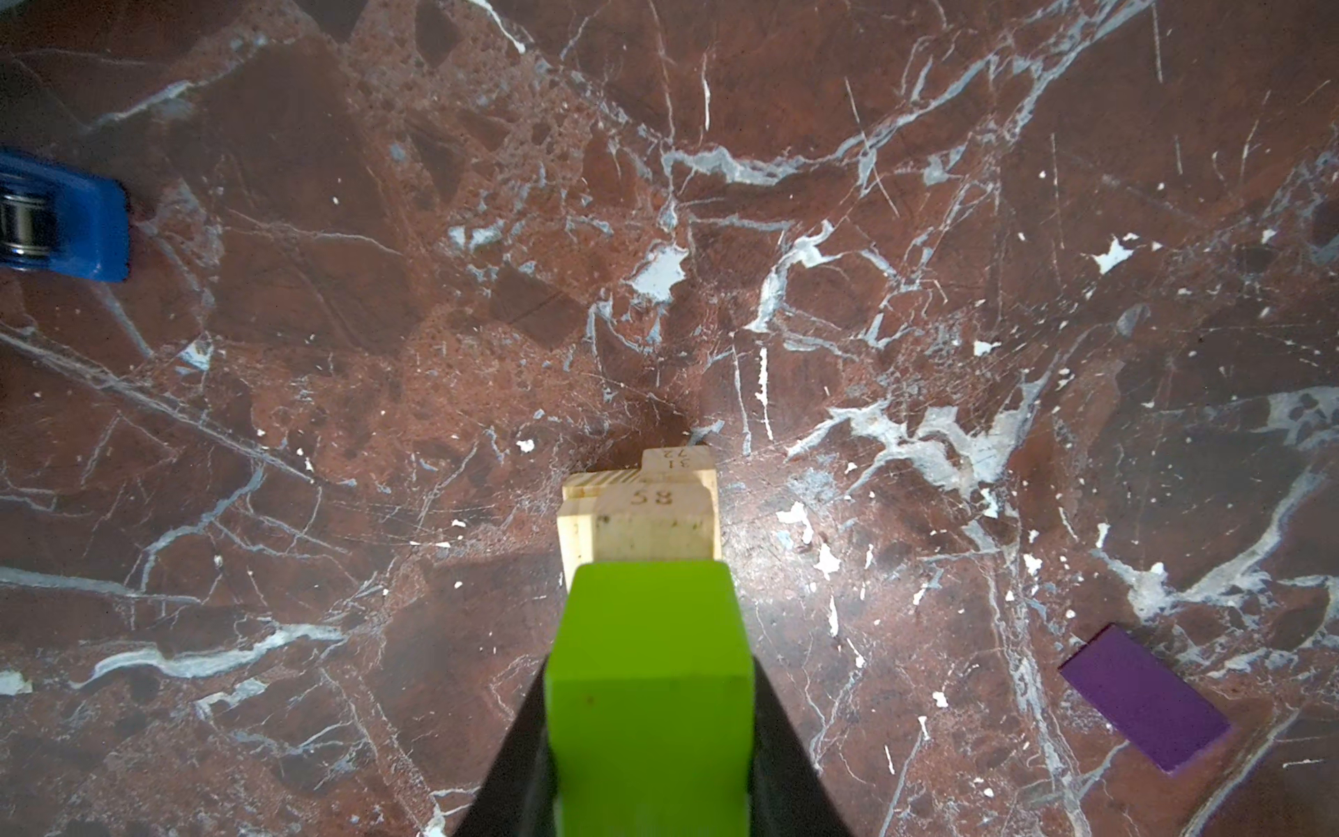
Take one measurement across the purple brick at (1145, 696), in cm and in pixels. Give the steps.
Real span ≈ 3.1 cm
Edges: (1116, 730), (1170, 669)
Apparent span = sqrt((1170 - 1116)^2 + (730 - 669)^2) = 81 px
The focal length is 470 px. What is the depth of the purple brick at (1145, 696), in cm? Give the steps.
Distance from the camera = focal length * real span / apparent span = 470 * 3.1 / 81 = 18.0 cm
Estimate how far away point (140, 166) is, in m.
0.160
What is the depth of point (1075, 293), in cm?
16.6
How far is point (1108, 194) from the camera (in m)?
0.159
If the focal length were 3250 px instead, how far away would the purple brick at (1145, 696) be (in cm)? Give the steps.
Distance from the camera = focal length * real span / apparent span = 3250 * 3.1 / 81 = 124.4 cm
